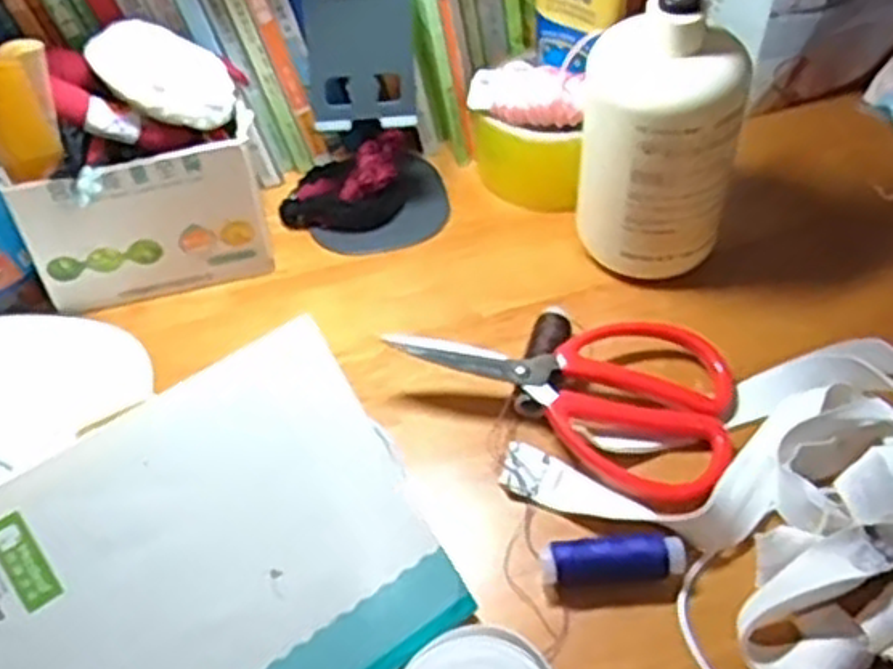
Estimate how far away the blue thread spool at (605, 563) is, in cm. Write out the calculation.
Edges: (542, 565), (687, 554)
True span ≈ 6.2 cm
Apparent span = √((687 − 542)² + (565 − 554)²) = 145 px
Focal length ≈ 1000 px
Distance = focal length × true span / apparent span = 1000 × 6.2 / 145 = 42.8 cm
